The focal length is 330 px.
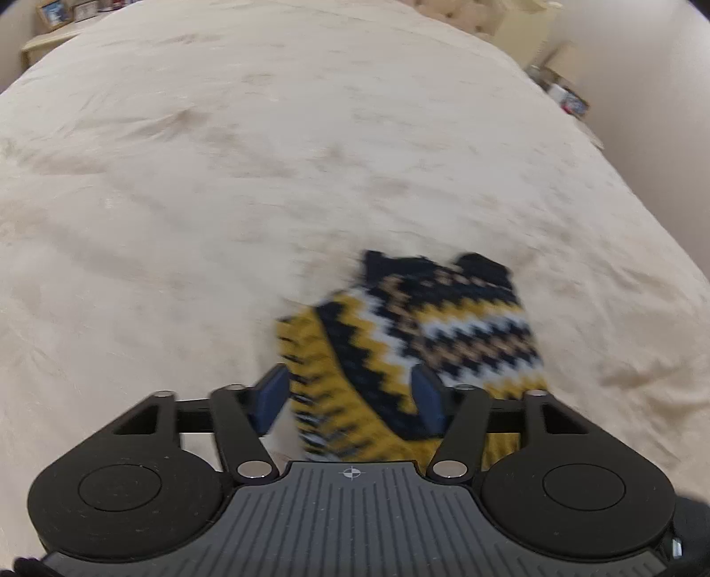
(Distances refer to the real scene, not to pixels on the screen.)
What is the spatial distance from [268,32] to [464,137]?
0.396 m

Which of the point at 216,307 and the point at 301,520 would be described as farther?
the point at 216,307

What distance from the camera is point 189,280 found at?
0.236m

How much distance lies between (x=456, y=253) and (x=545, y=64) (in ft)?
5.468

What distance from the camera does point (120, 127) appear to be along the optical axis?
242 millimetres

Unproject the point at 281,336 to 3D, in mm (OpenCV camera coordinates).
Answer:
(-52, 24, 237)

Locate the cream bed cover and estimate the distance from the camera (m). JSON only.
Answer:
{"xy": [221, 199], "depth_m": 0.277}

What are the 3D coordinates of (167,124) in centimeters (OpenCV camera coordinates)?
(-19.5, -18.9, 27.1)

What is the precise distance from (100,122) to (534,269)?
1.736 feet

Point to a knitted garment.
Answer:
[422,328]

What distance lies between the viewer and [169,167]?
0.265 metres

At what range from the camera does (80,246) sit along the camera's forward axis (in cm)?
20.6

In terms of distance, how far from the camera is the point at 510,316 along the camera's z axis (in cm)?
25.2

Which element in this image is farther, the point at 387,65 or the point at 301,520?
the point at 387,65

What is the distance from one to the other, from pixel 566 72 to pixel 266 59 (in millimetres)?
1655

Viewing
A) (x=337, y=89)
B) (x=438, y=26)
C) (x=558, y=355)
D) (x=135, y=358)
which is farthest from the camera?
(x=438, y=26)

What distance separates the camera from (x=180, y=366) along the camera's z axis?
20.5cm

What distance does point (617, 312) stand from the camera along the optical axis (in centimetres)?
38.8

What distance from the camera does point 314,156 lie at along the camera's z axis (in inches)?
13.40
